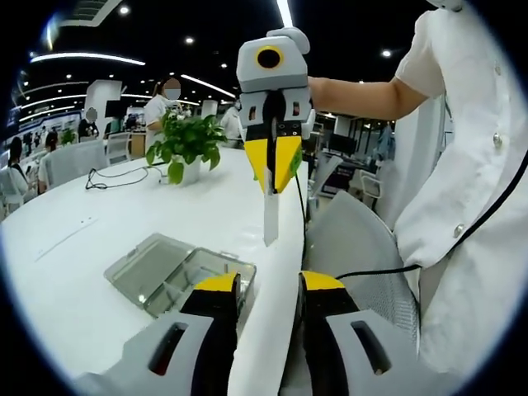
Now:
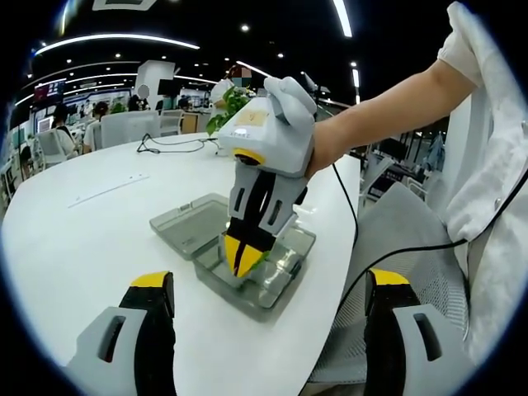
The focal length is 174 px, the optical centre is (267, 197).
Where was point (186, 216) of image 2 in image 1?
[135, 262]
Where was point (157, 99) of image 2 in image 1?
[105, 122]
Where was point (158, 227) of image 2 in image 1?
[113, 277]
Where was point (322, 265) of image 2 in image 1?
[272, 290]
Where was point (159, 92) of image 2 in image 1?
[106, 115]
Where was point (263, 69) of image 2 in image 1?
[206, 80]
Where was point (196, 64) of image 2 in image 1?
[142, 81]
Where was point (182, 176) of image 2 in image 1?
[128, 213]
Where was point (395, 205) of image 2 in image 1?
[341, 216]
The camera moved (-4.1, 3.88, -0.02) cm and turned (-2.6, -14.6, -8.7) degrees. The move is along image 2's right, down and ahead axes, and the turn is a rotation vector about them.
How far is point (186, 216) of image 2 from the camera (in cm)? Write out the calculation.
Same point in image 1: (135, 262)
Lens distortion: too large to triangulate
Depth ≈ 29.0 cm
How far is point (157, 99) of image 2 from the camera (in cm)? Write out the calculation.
Same point in image 1: (105, 122)
Lens distortion: too large to triangulate
Depth ≈ 359.9 cm
